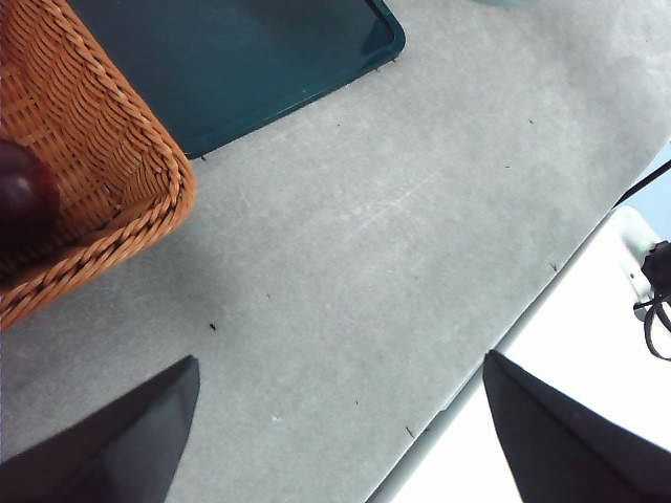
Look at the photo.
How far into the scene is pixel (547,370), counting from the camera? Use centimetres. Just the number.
41.2
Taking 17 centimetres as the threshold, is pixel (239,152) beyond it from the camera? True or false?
true
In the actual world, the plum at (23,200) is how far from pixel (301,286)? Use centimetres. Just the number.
17.4
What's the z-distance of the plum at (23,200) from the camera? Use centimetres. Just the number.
24.2
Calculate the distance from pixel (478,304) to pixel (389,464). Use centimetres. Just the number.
15.1
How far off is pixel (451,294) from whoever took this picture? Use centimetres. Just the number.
39.5
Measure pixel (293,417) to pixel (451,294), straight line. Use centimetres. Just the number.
16.4
